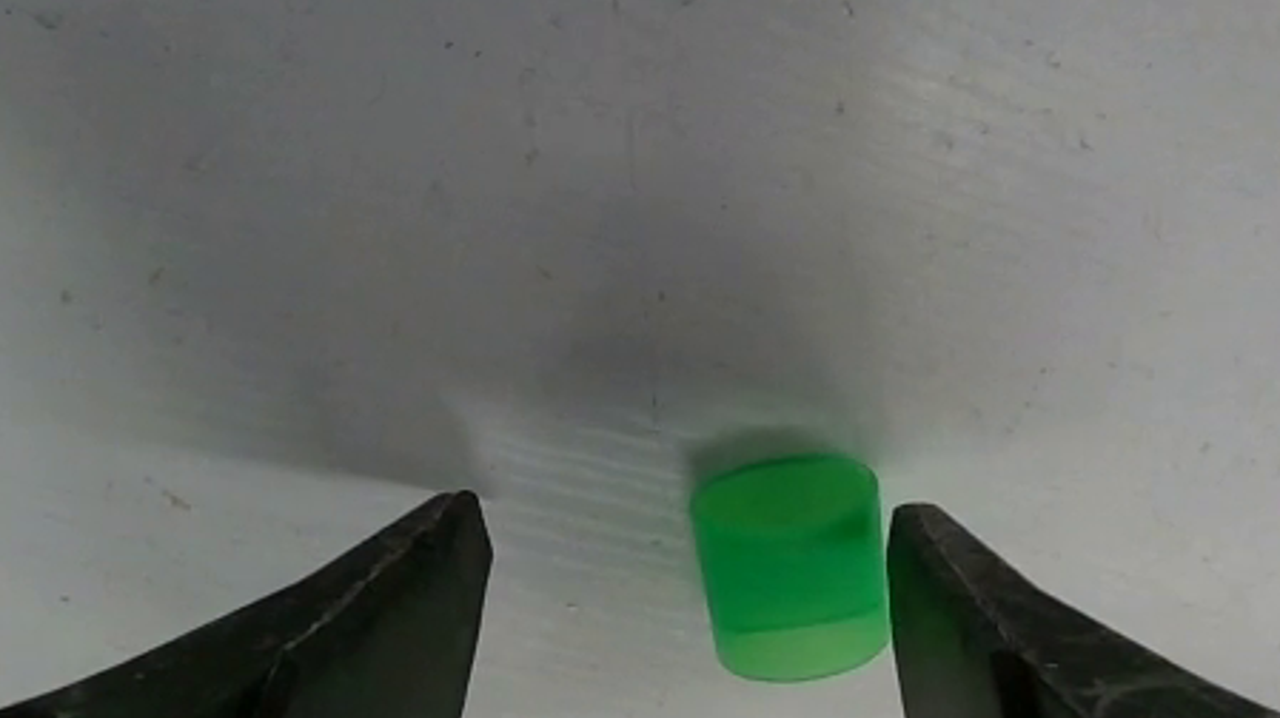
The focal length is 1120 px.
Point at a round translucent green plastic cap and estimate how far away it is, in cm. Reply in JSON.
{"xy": [788, 528], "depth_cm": 15.2}
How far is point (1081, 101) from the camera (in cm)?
12.8
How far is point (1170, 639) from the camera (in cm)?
19.3
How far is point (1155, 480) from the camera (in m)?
0.167
